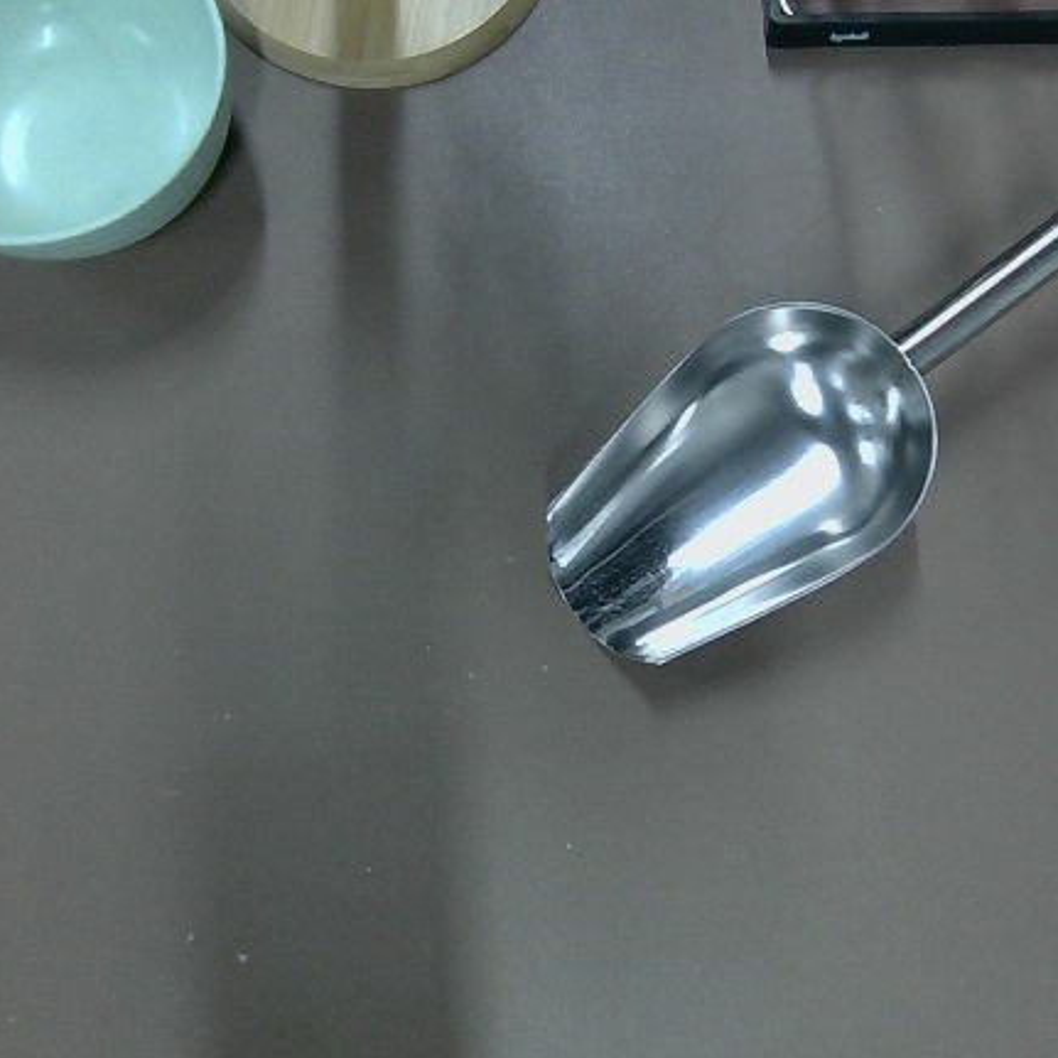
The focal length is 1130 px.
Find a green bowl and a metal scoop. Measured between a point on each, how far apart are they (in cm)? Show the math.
Green bowl: at (42, 55), depth ≈ 44.3 cm
Metal scoop: at (774, 465), depth ≈ 41.6 cm
Gap in the image plane ≈ 32.6 cm
Depth gap = 44.3 - 41.6 = 2.7 cm
Total distance = sqrt(gap in the image plane^2 + depth gap^2) = sqrt(32.6^2 + 2.7^2) = 32.7 cm
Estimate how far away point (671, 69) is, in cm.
46.9
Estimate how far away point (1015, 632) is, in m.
0.428
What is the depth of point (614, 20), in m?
0.472
